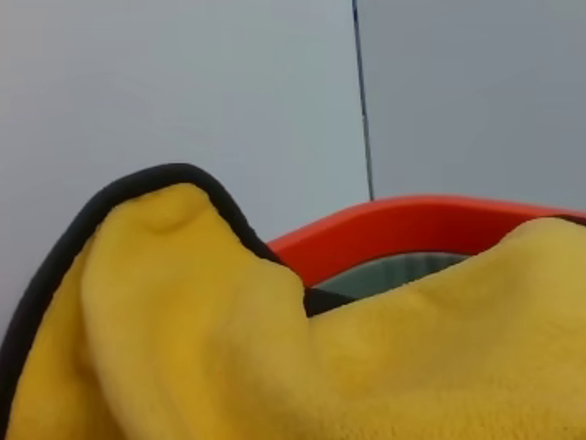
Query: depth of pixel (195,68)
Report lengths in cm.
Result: Around 49.5 centimetres.
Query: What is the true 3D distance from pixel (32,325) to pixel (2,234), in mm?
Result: Roughly 78 millimetres.
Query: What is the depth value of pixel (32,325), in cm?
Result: Looks like 32.6 centimetres.
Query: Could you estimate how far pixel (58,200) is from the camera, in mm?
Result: Somewhere near 419 millimetres.
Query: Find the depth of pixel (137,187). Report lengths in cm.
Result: It's about 36.6 centimetres away.
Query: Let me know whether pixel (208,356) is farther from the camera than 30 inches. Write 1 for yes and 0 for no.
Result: 0
